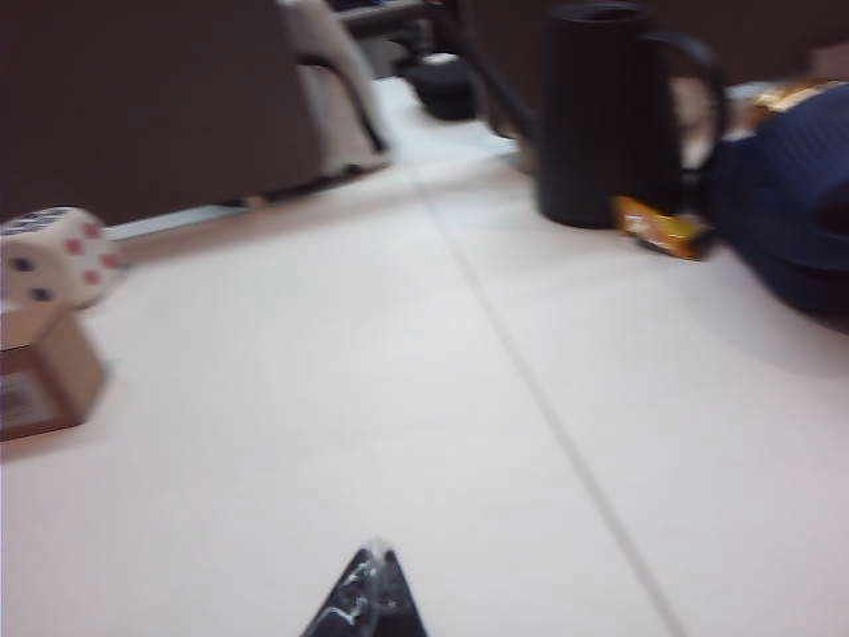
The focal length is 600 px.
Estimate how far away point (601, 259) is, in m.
0.498
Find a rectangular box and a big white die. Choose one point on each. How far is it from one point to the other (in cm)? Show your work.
Rectangular box: at (51, 370), depth ≈ 40.0 cm
Big white die: at (57, 252), depth ≈ 55.3 cm
Offset across the image ≈ 13.0 cm
Depth offset = 55.3 - 40.0 = 15.3 cm
Distance = √(offset across the image² + depth offset²) = √(13.0² + 15.3²) = 20.1 cm
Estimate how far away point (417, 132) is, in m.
0.957
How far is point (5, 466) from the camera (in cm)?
39.3
